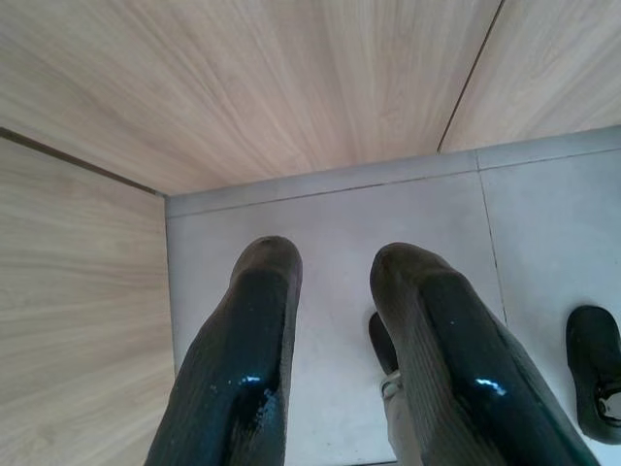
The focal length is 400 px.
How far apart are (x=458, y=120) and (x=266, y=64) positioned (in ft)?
0.950

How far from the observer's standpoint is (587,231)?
622mm

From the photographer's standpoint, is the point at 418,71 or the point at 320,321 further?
the point at 320,321

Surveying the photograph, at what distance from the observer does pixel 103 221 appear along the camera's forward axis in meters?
0.545

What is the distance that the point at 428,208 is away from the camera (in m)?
0.668

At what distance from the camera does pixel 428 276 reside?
73mm

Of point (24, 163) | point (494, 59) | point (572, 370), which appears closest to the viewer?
point (494, 59)

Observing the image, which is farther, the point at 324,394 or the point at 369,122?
the point at 324,394

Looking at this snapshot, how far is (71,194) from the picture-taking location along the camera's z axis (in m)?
0.491

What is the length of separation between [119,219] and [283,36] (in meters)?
0.413

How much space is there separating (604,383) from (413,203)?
38.7 cm

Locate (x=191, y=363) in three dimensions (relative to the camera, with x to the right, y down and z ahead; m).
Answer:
(-0.019, 0.021, 0.062)

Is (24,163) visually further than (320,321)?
No

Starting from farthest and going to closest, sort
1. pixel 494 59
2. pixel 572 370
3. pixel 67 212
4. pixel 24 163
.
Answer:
pixel 572 370
pixel 67 212
pixel 24 163
pixel 494 59

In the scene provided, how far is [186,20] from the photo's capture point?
26.6 centimetres

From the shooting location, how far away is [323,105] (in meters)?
0.420

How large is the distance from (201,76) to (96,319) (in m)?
0.359

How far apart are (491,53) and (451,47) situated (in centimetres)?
4.5

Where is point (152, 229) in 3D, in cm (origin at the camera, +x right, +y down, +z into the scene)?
(-27.6, -0.3, 66.8)

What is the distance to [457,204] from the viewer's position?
66.2cm

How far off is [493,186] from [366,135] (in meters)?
0.272

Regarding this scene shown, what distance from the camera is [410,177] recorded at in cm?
67.6

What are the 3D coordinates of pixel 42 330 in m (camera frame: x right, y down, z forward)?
(-0.301, 0.110, 0.430)
